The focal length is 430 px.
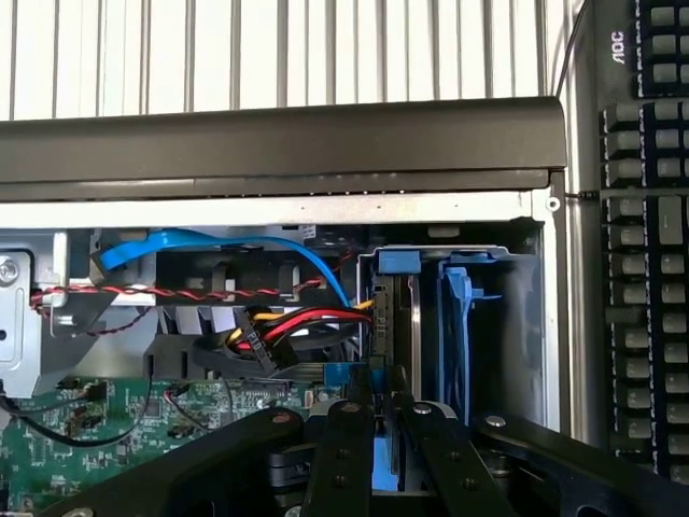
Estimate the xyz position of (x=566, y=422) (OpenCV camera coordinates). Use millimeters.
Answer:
(79, 57, 150)

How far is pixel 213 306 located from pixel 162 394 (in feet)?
0.435

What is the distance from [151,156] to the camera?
6.50 inches

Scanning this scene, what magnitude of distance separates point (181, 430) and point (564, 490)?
0.969 ft

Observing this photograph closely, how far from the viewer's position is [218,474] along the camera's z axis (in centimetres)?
8.4

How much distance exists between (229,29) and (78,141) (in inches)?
9.39

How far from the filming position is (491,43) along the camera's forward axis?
33.4 centimetres

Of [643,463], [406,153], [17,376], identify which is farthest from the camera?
[643,463]

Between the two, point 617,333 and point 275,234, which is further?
point 617,333

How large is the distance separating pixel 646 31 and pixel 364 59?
0.198 m

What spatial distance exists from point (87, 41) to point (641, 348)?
495mm

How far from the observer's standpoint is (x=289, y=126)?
0.160 metres

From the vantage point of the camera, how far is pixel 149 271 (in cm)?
23.8

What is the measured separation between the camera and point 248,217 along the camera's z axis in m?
0.161

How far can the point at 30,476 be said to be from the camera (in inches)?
13.01

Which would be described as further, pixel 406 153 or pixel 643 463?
pixel 643 463

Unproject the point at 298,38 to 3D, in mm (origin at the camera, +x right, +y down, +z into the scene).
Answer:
(-38, -187, 350)

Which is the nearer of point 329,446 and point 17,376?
point 329,446

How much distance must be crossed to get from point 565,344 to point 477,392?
0.069m

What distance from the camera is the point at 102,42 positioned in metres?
0.364

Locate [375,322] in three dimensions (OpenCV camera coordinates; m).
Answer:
(0.013, 0.024, 0.173)

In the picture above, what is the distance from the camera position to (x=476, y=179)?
152 mm

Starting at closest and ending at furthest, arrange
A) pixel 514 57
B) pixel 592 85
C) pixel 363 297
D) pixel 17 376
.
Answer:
pixel 363 297
pixel 17 376
pixel 592 85
pixel 514 57
